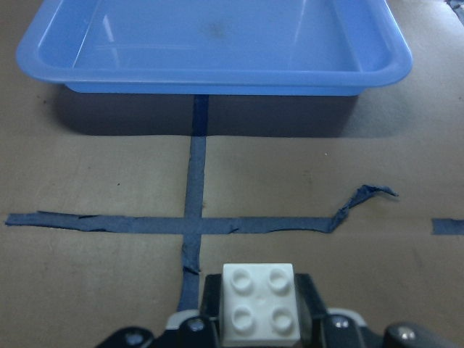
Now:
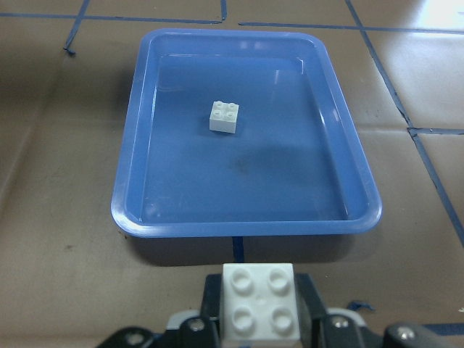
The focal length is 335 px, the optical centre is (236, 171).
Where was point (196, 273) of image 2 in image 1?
[137, 145]
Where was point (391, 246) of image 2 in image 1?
[422, 121]
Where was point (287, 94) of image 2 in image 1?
out of view
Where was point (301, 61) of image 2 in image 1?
out of view
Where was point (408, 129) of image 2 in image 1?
[448, 1]
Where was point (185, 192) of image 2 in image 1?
[137, 55]
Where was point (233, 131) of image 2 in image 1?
out of view
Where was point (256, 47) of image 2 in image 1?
out of view
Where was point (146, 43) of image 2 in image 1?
out of view
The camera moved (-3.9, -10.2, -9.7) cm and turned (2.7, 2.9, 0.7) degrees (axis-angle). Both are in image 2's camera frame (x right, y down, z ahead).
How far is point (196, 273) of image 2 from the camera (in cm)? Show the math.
Match in image 1: (137, 145)
Lens distortion: small
With the camera's turn undone = (137, 145) rotated by (-2.7, -2.9, -0.7) degrees = (118, 162)
Disparity in y = 162 - 273 = -111 px
Pixels from centre = 162 - 171 = -9 px
Depth = (focal length * move down - pixels from centre * move ahead) / disparity = (335 * (-10.2) - (-9) * (-9.7)) / (-111) = (-3417 - 87.3) / (-111) = -3504.3 / (-111) = 31.6 cm
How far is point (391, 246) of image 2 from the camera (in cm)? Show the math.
Match in image 1: (422, 121)
Lens distortion: small
With the camera's turn undone = (422, 121) rotated by (-2.7, -2.9, -0.7) degrees = (399, 136)
Disparity in y = 136 - 246 = -110 px
Pixels from centre = 136 - 171 = -35 px
Depth = (focal length * move down - pixels from centre * move ahead) / disparity = (335 * (-10.2) - (-35) * (-9.7)) / (-110) = (-3417 - 339.5) / (-110) = -3756.5 / (-110) = 34.1 cm
